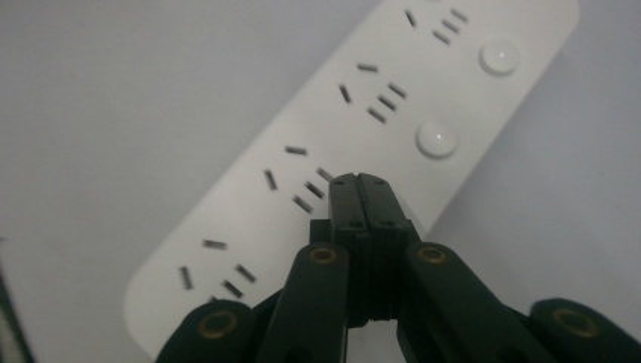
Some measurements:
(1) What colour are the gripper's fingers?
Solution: The gripper's fingers are black.
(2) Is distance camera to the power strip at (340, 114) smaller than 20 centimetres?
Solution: yes
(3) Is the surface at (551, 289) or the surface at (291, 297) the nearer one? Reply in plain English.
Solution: The surface at (291, 297), by the look of it.
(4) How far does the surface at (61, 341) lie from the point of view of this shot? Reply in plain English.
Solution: Somewhere near 13.1 centimetres.
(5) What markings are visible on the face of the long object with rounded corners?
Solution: Groups of short, dark slots
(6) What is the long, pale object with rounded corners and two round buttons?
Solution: It is a power strip.
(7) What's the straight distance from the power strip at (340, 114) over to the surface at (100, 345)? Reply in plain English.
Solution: Best guess: 13.2 centimetres.
